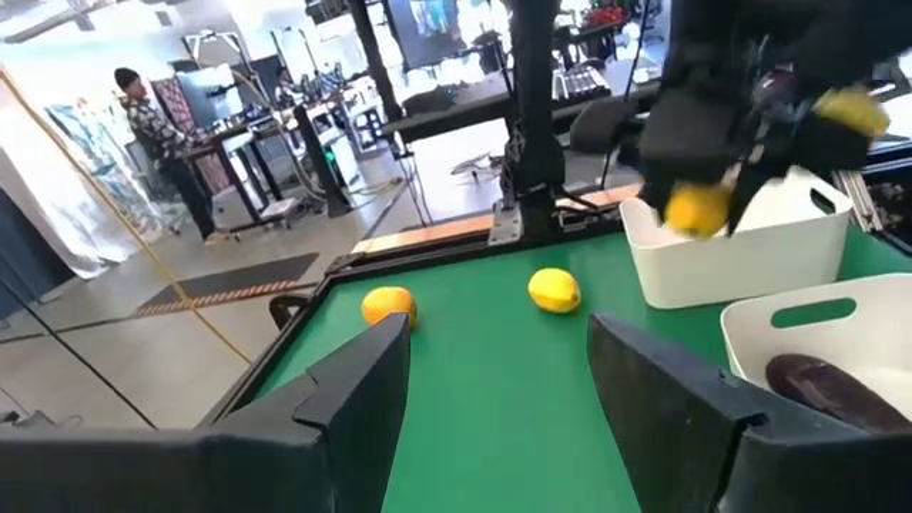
**Question:** From the viewpoint of someone standing in front of the camera but facing toward the lens, on which side, left or right, does the yellow fruit at (556, 294) sit relative to the dark purple eggplant at (805, 379)?
**Answer:** right

**Question:** Which object has less sideways clearance from the picture's left border, the yellow fruit at (556, 294) or the dark purple eggplant at (805, 379)?
**Answer:** the yellow fruit

**Question:** Comparing closeness to the camera, which of these claims is accurate: the yellow fruit at (556, 294) is nearer or the dark purple eggplant at (805, 379) is nearer?
**Answer:** the dark purple eggplant is nearer

**Question:** Suppose the image is a map with north at the top. Is the yellow fruit at (556, 294) north of the dark purple eggplant at (805, 379)?
**Answer:** yes

**Question:** Raising the minimum range of a depth filter until one of the dark purple eggplant at (805, 379) or the yellow fruit at (556, 294) is dropped, which goes first?
**Answer:** the dark purple eggplant

